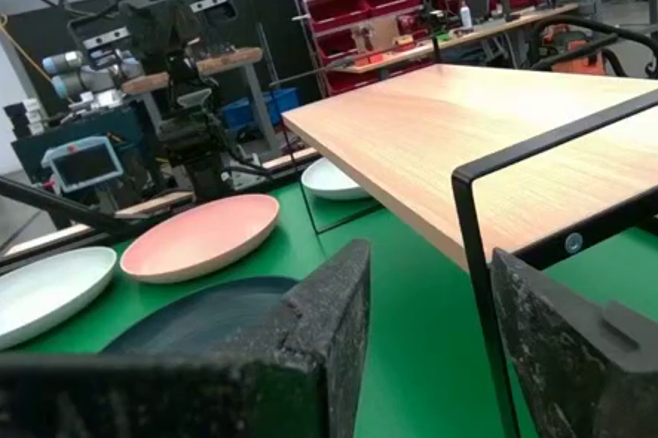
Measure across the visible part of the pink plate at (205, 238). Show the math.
Actual size ≈ 17.8 cm
Edges: (126, 272), (278, 207)
Size in the image = √((278 − 126)² + (272 − 207)²) = 165 px
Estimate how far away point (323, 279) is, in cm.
8.4
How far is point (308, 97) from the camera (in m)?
3.803
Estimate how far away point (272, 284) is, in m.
0.422
